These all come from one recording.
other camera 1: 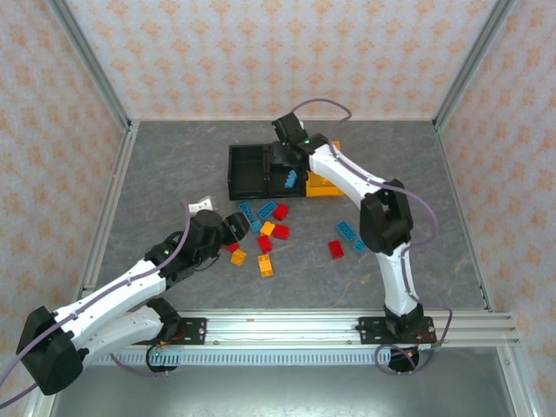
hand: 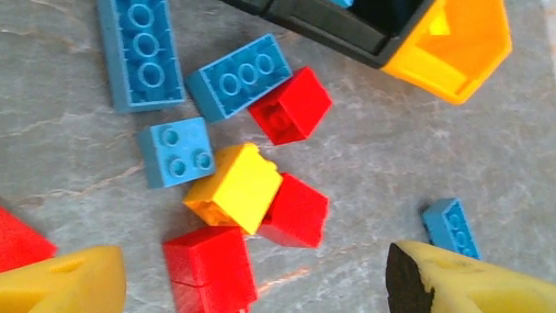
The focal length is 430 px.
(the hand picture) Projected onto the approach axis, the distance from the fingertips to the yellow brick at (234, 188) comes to 4.6 inches.
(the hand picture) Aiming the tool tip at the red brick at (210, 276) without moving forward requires 0.8 inches left and 3.6 inches down.
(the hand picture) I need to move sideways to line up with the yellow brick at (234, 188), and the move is 0.4 inches left.
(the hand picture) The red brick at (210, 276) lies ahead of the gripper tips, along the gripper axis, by 3.2 inches.
